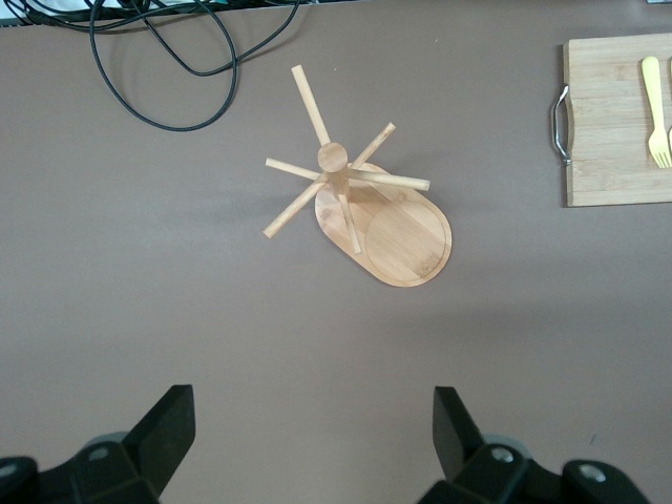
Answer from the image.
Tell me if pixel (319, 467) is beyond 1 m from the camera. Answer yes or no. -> No.
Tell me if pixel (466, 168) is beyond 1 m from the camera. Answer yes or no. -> No.
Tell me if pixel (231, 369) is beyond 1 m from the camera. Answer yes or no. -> No.
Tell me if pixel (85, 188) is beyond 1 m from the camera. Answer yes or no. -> No.
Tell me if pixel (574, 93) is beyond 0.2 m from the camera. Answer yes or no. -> Yes.
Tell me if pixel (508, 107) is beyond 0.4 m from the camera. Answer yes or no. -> Yes.
